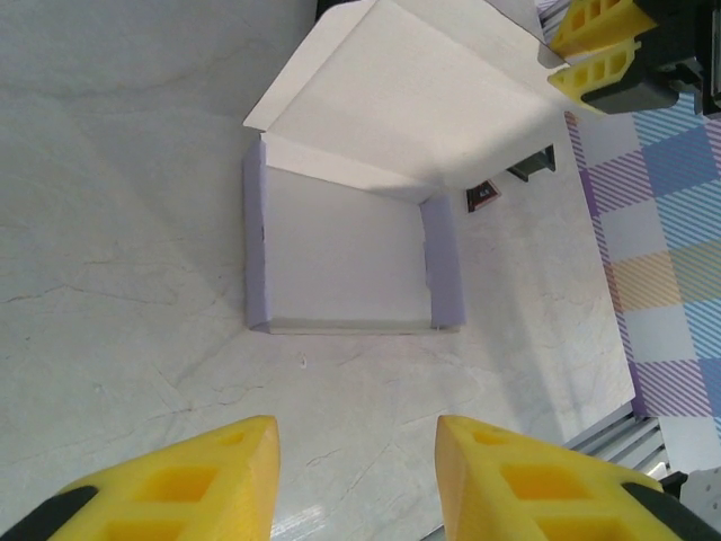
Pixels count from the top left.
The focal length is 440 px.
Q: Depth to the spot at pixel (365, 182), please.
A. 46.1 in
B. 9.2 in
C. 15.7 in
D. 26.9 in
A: C.
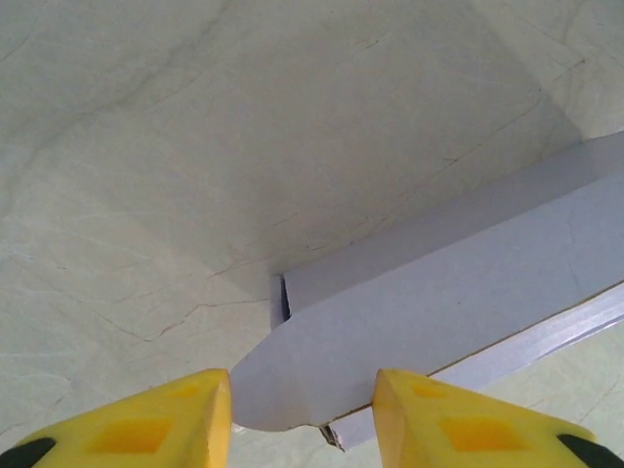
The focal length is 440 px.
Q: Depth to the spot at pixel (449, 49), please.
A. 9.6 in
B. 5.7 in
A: A.
